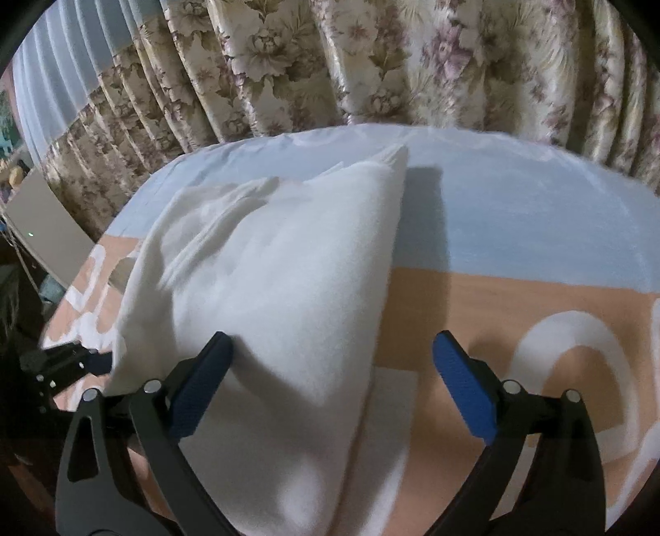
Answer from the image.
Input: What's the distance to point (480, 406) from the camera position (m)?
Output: About 0.064 m from the camera.
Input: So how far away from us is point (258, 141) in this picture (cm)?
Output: About 37.1 cm from the camera.
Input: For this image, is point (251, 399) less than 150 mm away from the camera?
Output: Yes.
